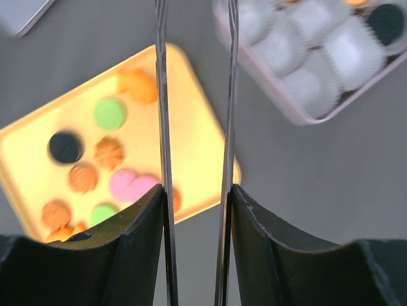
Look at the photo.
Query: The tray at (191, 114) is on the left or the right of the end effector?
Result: Left
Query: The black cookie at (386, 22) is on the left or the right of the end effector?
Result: Right
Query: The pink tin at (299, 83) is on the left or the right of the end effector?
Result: Right
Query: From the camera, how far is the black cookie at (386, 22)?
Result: 287 millimeters
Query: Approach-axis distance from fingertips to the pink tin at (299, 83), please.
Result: 171 millimeters
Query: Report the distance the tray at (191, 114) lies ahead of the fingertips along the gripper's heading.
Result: 172 millimeters
